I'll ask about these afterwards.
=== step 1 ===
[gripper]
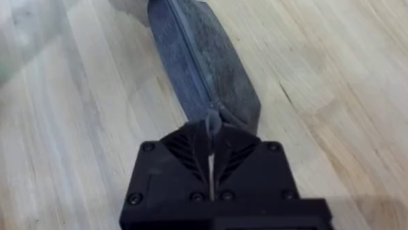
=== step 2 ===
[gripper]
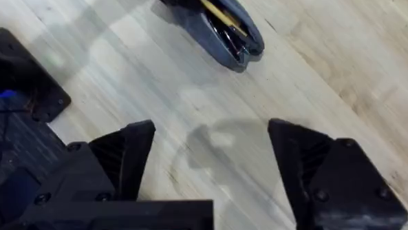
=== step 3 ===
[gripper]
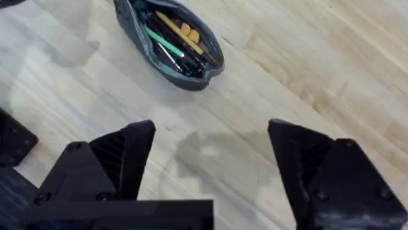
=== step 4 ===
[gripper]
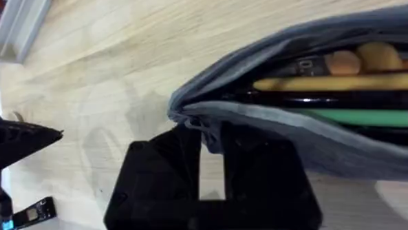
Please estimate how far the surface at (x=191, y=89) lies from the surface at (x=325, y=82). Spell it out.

four inches

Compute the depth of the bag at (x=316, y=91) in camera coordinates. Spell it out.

seven inches

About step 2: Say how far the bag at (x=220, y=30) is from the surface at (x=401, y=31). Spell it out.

thirteen inches

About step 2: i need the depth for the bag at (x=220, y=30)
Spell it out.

seventeen inches

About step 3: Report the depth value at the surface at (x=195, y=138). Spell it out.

nineteen inches

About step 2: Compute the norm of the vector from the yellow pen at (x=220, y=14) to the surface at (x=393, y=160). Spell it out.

sixteen inches

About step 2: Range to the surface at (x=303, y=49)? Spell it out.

eighteen inches

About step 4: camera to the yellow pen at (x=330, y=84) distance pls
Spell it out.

seven inches

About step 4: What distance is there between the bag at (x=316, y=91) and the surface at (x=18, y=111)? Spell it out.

twenty-four inches

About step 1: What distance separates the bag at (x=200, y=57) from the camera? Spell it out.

nine inches

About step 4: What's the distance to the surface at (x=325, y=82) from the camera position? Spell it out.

seven inches

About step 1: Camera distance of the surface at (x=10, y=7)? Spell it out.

seventeen inches

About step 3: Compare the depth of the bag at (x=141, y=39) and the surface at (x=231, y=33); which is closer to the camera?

the bag at (x=141, y=39)

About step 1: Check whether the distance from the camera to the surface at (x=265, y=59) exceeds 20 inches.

no

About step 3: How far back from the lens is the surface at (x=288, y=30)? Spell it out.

twenty inches

